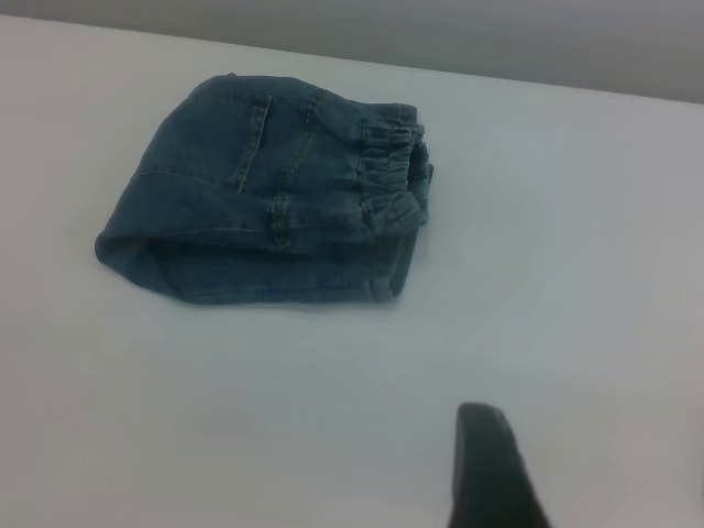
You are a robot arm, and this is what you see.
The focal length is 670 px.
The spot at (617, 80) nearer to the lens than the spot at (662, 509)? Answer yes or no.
no
